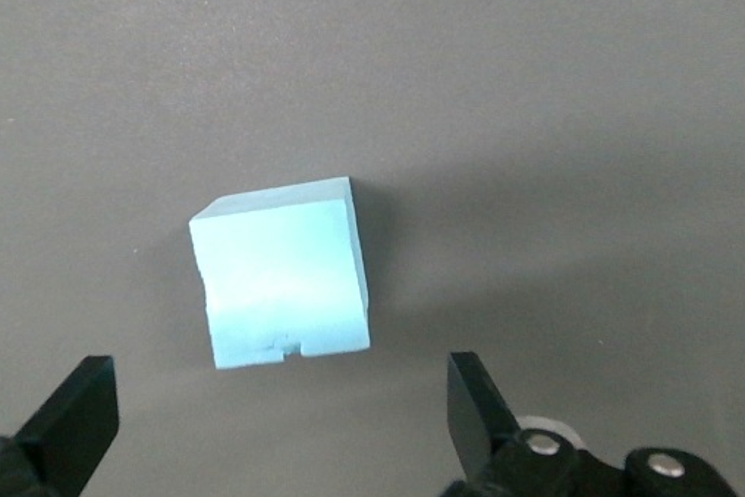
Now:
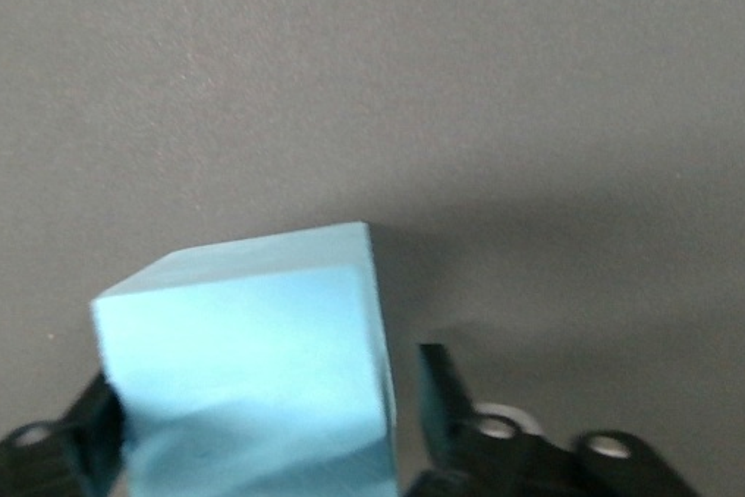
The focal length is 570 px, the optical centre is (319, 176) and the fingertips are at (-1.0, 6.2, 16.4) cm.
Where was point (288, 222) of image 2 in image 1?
[300, 176]
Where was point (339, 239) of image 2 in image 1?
[333, 186]
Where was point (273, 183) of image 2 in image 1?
[292, 150]
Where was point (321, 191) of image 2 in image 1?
[324, 155]
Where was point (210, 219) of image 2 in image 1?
[248, 173]
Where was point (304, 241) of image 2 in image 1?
[311, 188]
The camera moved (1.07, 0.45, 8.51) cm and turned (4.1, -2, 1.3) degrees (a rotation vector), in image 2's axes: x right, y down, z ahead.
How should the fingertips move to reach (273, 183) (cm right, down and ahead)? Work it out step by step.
In image 1: (292, 150)
Lens distortion: small
With the camera's turn undone = (292, 150) rotated by (-4.1, 2, -1.3) degrees = (312, 191)
Disparity in x = 312 - 273 = 39 px
Pixels from centre = 312 - 319 = -7 px
Depth = (focal length · move right - pixels from centre · move ahead) / disparity = (570 · 1.07 - (-7) · 8.51) / 39 = (609.9 - (-59.57)) / 39 = 669.47 / 39 = 17.2 cm
Right of the camera = (x - centre x) · depth / focal length = (273 - 319) · 17.2 / 570 = -1.4 cm
Down from the camera = (y - centre y) · depth / focal length = (183 - 176) · 17.2 / 570 = 0.2 cm
Offset = (right, down, depth) - fingertips = (-1.4, 0.2, 17.2) - (-1.0, 6.2, 16.4) = (-0.4, -6.0, 0.8) cm
Between the fingers? no
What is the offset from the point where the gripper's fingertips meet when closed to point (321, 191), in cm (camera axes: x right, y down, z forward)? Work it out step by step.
In image 1: (324, 155)
Lens distortion: small
With the camera's turn undone = (324, 155) rotated by (-4.1, 2, -1.3) degrees = (344, 195)
Disparity in x = 344 - 321 = 23 px
Pixels from centre = 344 - 319 = 25 px
Depth = (focal length · move right - pixels from centre · move ahead) / disparity = (570 · 1.07 - 25 · 8.51) / 23 = (609.9 - 212.75) / 23 = 397.15 / 23 = 17.3 cm
Right of the camera = (x - centre x) · depth / focal length = (321 - 319) · 17.3 / 570 = 0.1 cm
Down from the camera = (y - centre y) · depth / focal length = (191 - 176) · 17.3 / 570 = 0.5 cm
Offset = (right, down, depth) - fingertips = (0.1, 0.5, 17.3) - (-1.0, 6.2, 16.4) = (1.1, -5.7, 0.9) cm
Between the fingers? no
